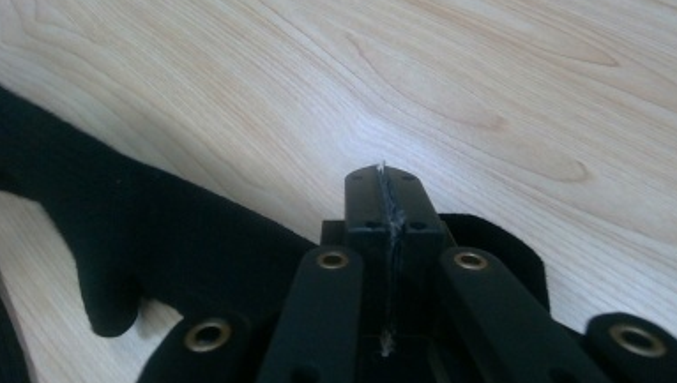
Looking through the camera, the held sock near (144, 237) is about 0.16 meters away.
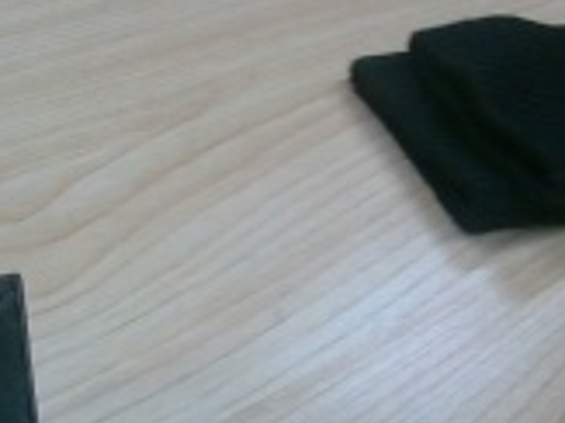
Looking through the camera, pixel (123, 202) is about 0.19 meters away.
